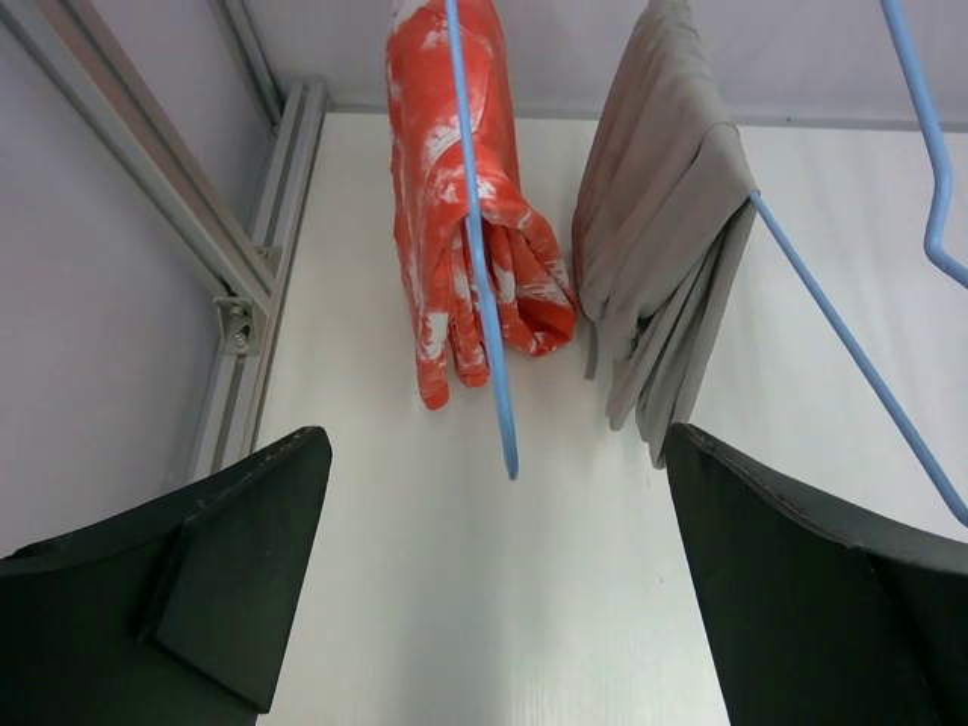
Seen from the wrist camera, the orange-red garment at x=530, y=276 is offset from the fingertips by 24mm right.
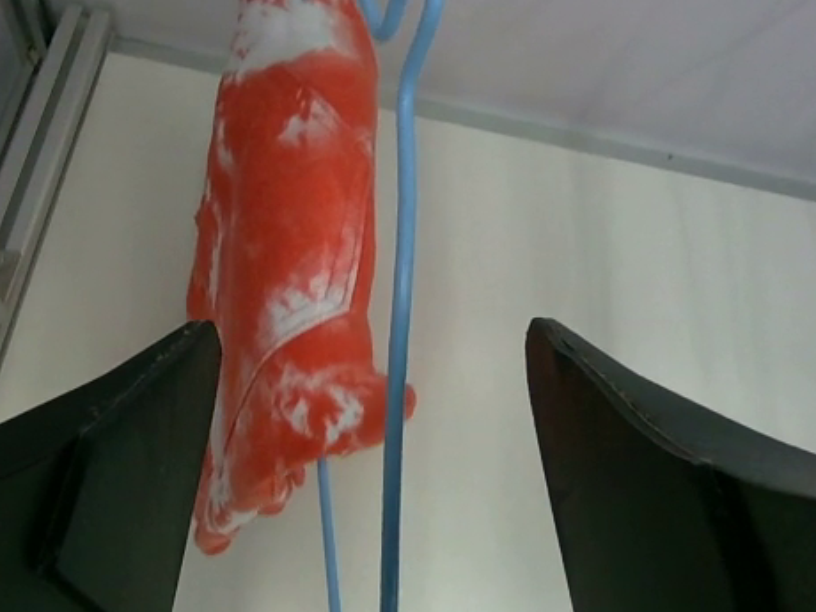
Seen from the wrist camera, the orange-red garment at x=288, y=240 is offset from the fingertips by 32mm left.
